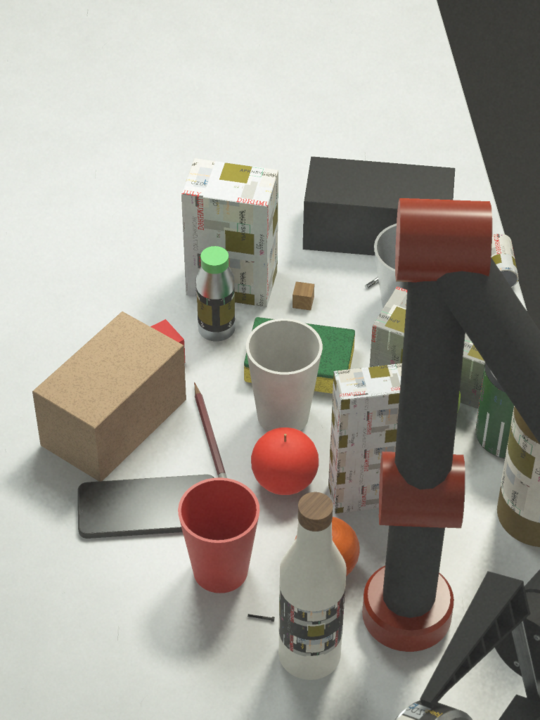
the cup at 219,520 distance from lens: 5.4 feet.
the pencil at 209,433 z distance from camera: 5.8 feet.
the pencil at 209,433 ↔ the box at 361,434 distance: 0.7 feet.
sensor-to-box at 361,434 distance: 5.3 feet.
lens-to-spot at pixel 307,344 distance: 5.7 feet.
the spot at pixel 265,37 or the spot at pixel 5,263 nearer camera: The spot at pixel 5,263.
